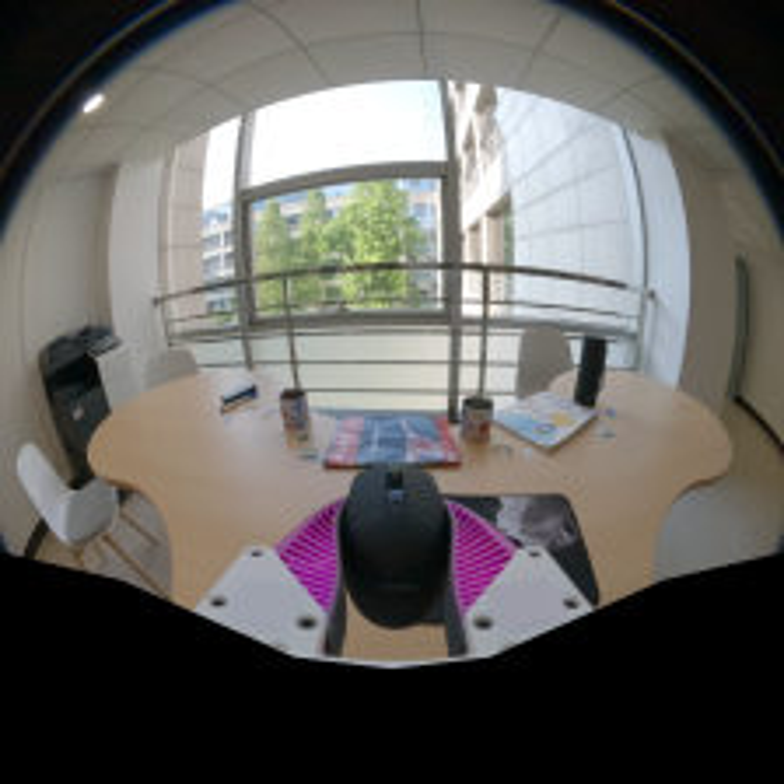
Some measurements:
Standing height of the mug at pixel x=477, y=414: 85 mm
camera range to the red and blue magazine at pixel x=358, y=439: 685 mm
